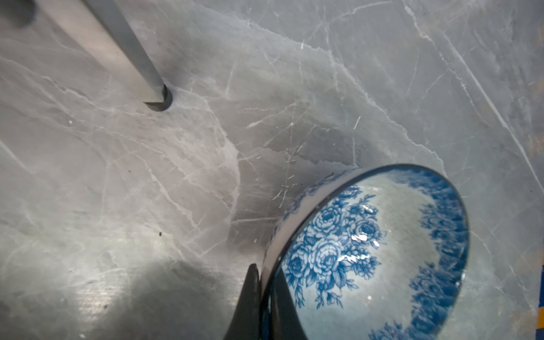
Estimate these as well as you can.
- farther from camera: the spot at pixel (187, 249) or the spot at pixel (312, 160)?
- The spot at pixel (312, 160)
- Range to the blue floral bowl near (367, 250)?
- 0.131 meters
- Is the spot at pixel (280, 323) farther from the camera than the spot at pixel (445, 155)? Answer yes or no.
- No
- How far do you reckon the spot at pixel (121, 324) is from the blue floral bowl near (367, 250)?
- 0.161 meters
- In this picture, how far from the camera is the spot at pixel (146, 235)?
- 0.117 meters
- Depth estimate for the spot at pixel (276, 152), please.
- 0.138 meters
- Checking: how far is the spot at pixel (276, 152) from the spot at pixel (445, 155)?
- 0.171 meters
